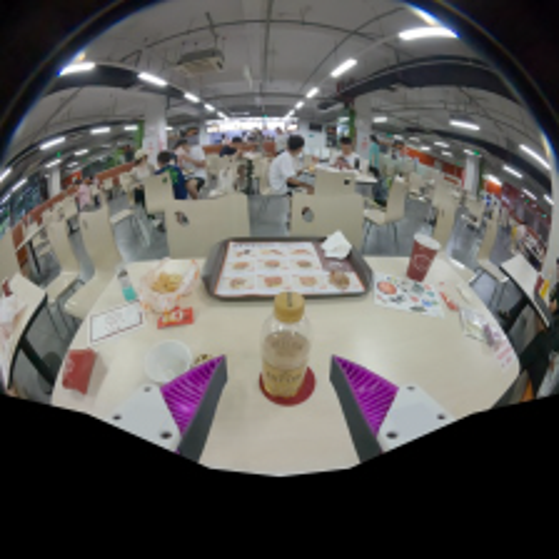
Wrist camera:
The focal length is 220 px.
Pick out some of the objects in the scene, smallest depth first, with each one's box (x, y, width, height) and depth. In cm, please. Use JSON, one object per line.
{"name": "plastic bottle", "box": [262, 292, 50, 107], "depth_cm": 21.9}
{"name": "white bowl", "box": [145, 339, 47, 45], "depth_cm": 31.3}
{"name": "red round coaster", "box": [260, 369, 57, 38], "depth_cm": 32.0}
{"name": "white paper card", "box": [87, 302, 58, 45], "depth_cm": 37.1}
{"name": "food basket", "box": [137, 260, 63, 54], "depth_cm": 40.4}
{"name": "red ketchup packet", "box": [157, 307, 38, 22], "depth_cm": 41.3}
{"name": "plastic bottle", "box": [117, 265, 20, 37], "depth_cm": 43.2}
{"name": "red paper cup", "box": [407, 235, 35, 47], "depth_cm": 49.6}
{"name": "sticker sheet", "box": [374, 272, 70, 45], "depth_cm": 51.8}
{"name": "sticker sheet", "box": [217, 242, 147, 55], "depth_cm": 57.8}
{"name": "crumpled white napkin", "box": [322, 232, 30, 28], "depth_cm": 64.8}
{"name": "beige chair", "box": [165, 195, 85, 65], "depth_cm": 80.9}
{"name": "beige chair", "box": [289, 192, 75, 55], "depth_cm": 84.9}
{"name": "beige chair", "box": [314, 170, 40, 27], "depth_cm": 166.8}
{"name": "beige chair", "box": [364, 180, 43, 62], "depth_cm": 179.4}

